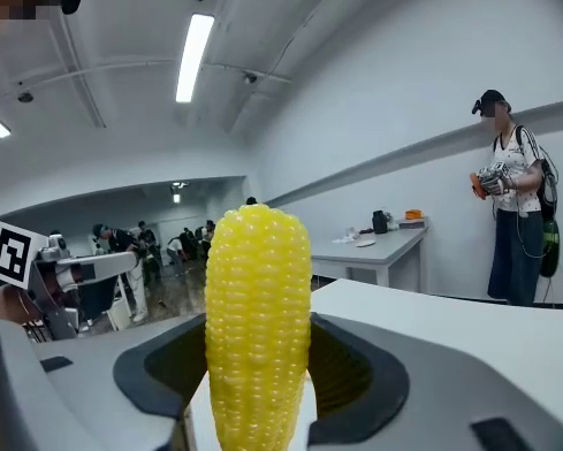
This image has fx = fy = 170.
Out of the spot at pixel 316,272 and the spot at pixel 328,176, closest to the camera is the spot at pixel 328,176.
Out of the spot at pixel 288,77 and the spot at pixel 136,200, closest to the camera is the spot at pixel 288,77.
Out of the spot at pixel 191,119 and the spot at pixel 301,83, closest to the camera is the spot at pixel 301,83.
